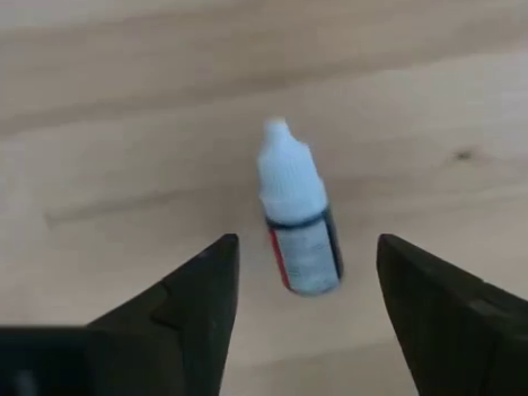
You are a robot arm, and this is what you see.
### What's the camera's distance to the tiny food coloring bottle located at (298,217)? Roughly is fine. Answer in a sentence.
In this image, the depth of the tiny food coloring bottle located at (298,217) is roughly 10 cm.

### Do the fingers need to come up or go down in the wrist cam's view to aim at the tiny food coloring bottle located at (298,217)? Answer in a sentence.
To point straight at the tiny food coloring bottle located at (298,217), the robot's hand shifts in its camera picture up.

